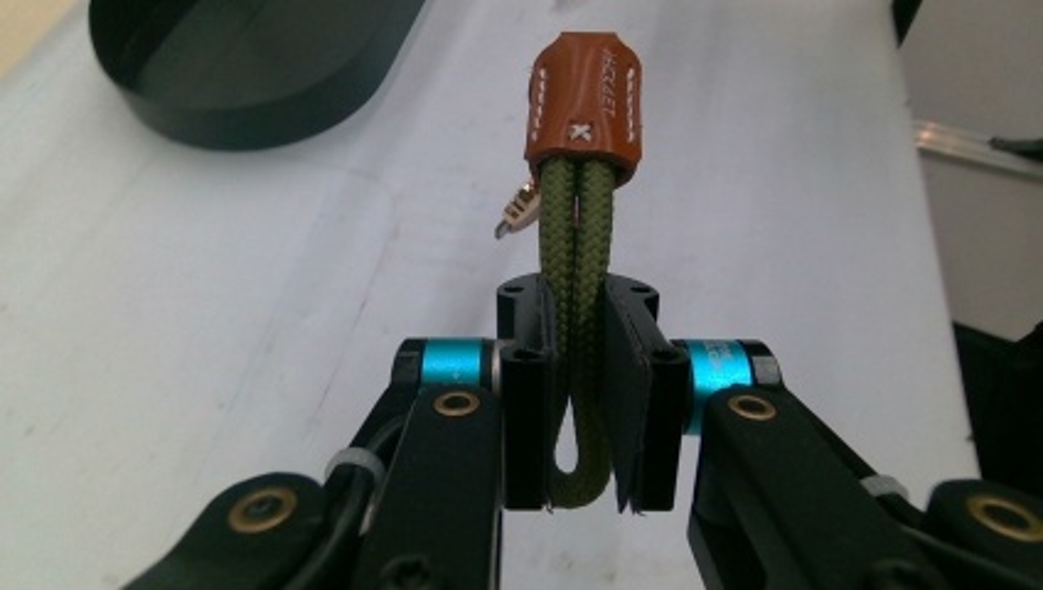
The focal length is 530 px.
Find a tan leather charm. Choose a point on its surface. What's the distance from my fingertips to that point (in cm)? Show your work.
Where the fingertips would meet: at (570, 325), depth ≈ 11.2 cm
Tan leather charm: at (584, 84), depth ≈ 9.8 cm
Forward = object depth − fingertip depth = 9.8 − 11.2 = -1.4 cm
Right of the fingertips ≈ 0.1 cm
Down from the fingertips ≈ -4.5 cm
Straight-line distance = √(forward² + right² + down²) = √((-1.4)² + 0.1² + (-4.5)²) = 4.7 cm
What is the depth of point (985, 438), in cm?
36.9
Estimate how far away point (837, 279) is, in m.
0.251
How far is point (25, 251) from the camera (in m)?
0.244
